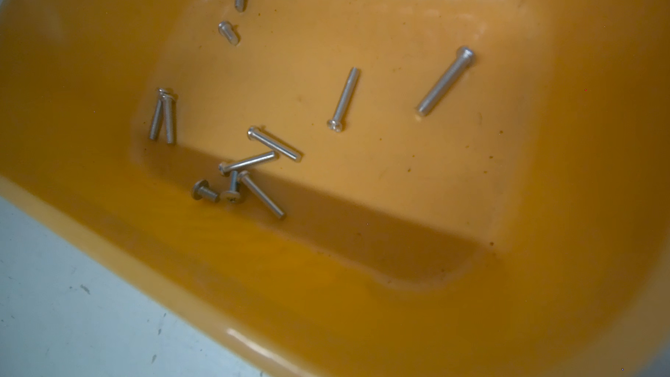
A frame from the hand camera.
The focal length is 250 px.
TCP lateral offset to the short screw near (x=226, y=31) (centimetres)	left 8.3
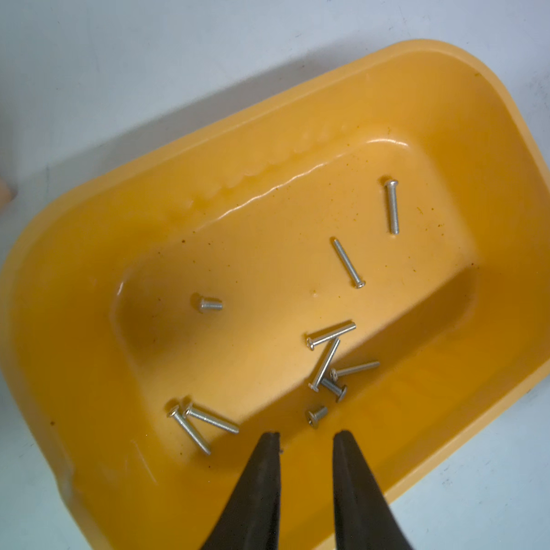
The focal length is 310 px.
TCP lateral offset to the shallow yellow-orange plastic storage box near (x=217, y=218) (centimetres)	left 5.5
